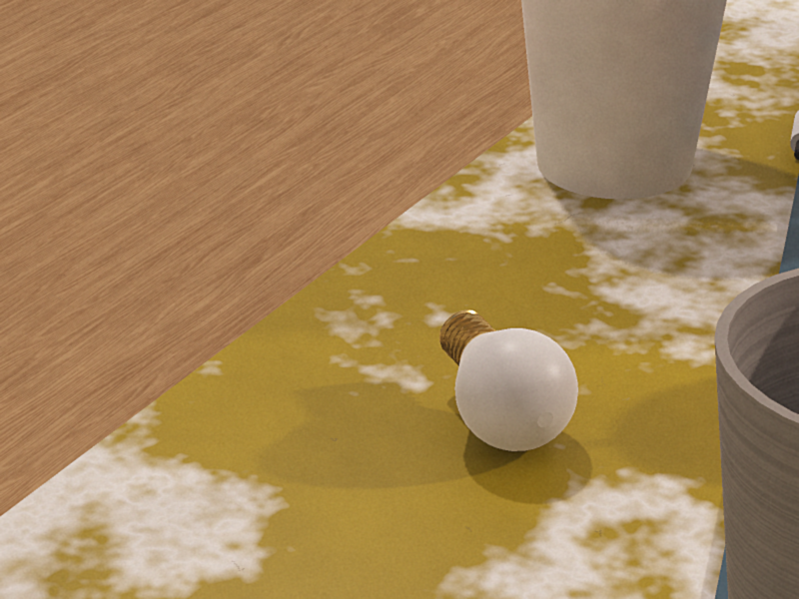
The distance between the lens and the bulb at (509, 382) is sixty-four centimetres.
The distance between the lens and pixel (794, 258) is seventy-six centimetres.
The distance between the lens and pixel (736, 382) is forty-eight centimetres.
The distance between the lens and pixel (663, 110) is seventy-nine centimetres.
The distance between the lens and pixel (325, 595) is sixty centimetres.
